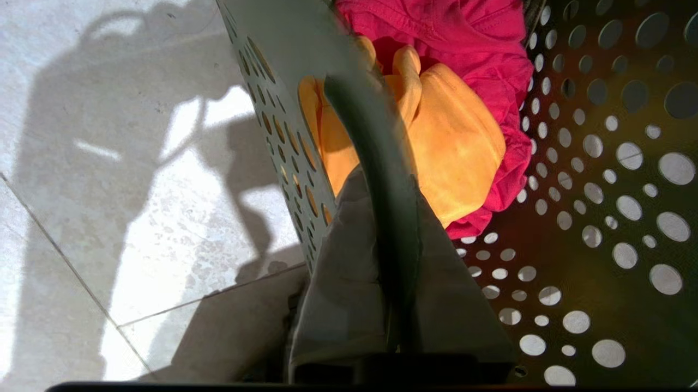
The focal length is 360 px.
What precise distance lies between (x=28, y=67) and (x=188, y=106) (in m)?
0.148

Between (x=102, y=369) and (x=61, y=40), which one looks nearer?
(x=61, y=40)

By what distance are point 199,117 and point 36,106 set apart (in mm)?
155

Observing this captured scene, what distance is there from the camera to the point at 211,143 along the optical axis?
421 mm

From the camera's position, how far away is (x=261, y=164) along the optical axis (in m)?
0.446

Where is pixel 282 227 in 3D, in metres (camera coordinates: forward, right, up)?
(0.482, -0.090, -0.037)

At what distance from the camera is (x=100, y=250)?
1.399ft

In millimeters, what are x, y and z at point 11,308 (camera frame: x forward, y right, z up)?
(419, -404, -131)

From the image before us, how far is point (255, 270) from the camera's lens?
0.496 m

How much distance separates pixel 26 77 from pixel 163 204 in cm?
17.9

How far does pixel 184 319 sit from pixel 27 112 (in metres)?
0.309

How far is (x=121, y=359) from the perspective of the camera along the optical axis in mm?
495

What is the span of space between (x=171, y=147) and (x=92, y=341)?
0.970ft

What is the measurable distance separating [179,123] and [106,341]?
0.322 m

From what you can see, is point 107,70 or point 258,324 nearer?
point 107,70

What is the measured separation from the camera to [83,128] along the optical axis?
37.7 centimetres

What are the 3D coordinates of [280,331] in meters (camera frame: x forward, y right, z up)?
(0.545, -0.106, -0.204)

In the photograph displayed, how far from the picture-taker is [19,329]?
432 millimetres

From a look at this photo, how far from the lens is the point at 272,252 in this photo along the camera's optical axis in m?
0.493

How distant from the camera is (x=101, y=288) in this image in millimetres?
444

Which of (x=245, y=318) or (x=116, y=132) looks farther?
(x=245, y=318)
